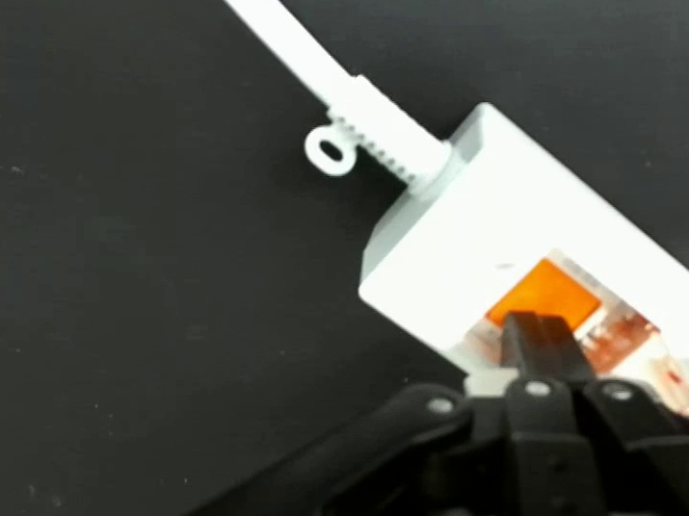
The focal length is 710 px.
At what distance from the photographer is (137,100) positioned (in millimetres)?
197

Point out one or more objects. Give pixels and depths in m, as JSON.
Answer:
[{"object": "reddish switch", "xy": [618, 337], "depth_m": 0.166}, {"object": "bright orange button", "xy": [553, 287], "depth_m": 0.165}]

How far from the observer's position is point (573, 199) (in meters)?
0.164

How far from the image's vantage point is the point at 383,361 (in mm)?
225

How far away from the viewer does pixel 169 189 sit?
20.8 cm

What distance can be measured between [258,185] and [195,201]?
2.0 cm

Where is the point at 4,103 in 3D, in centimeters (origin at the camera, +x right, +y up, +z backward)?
(-9.1, 4.2, -20.3)

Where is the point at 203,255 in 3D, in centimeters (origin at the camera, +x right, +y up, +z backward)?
(-4.1, 0.1, -21.6)

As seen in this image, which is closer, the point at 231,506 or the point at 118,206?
the point at 231,506

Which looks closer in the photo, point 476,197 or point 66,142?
point 476,197

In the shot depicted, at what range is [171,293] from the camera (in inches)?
8.79

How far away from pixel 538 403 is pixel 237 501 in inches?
2.15

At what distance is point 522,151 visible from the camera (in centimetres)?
17.0

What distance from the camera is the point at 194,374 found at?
23.6 centimetres

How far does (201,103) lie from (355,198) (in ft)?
0.157

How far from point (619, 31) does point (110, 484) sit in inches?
8.91

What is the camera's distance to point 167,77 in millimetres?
193

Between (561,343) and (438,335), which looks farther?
(438,335)
